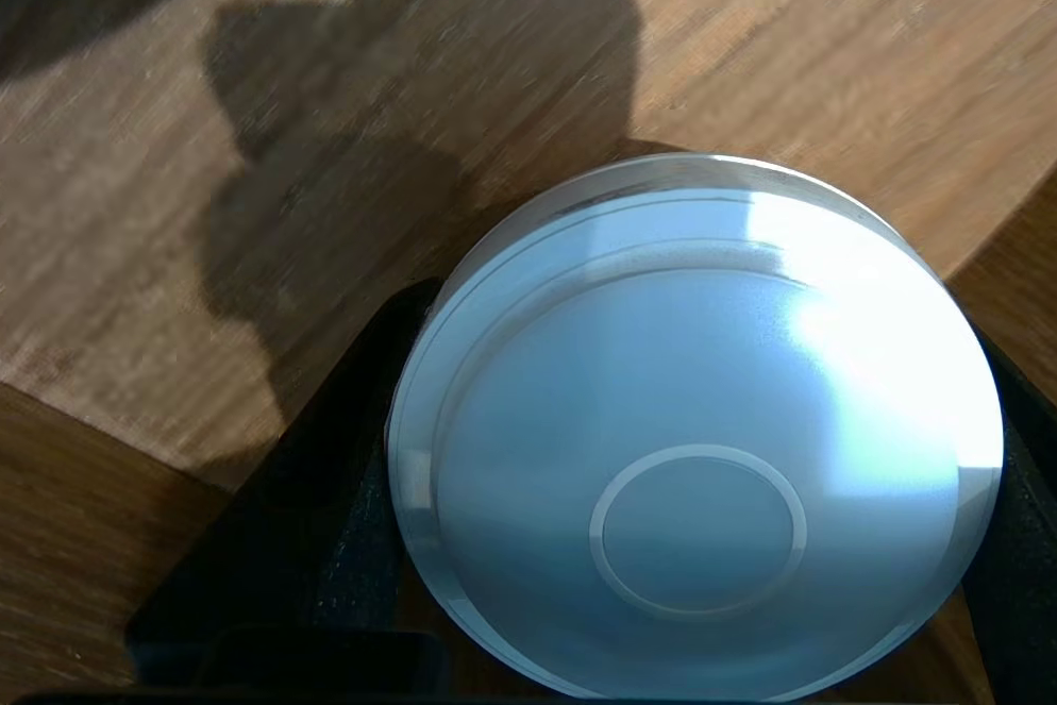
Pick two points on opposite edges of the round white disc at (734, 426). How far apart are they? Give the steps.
Real size ≈ 7.4 cm
Edge pixels: (387, 423), (1004, 430)
Apparent size = sqrt((1004 - 387)^2 + (430 - 423)^2) = 617 px
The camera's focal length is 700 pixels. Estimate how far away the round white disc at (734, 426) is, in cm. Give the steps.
Distance from the camera = focal length * real size / apparent size = 700 * 7.4 / 617 = 8.4 cm
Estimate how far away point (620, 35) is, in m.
0.123
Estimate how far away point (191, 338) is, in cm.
13.3
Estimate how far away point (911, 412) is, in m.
0.080
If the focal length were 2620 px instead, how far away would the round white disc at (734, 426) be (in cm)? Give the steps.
Distance from the camera = focal length * real size / apparent size = 2620 * 7.4 / 617 = 31.4 cm
